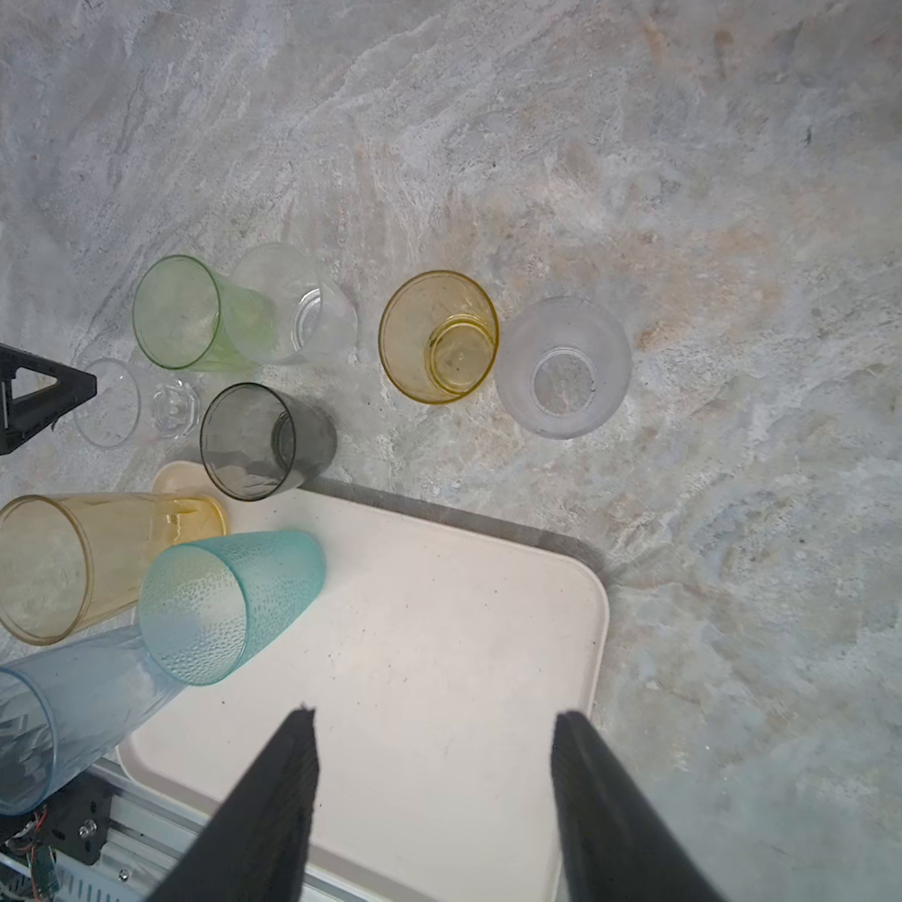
**Question:** If a pointer landed on the pale blue tumbler at 225,593 when it was meant for the tall amber tumbler at 70,549, which direction would correct it, left or right?
**Answer:** left

**Question:** Would a gripper moving from the pale blue tumbler at 225,593 to the tall amber tumbler at 70,549 need to go leftward in the frame?
**Answer:** yes

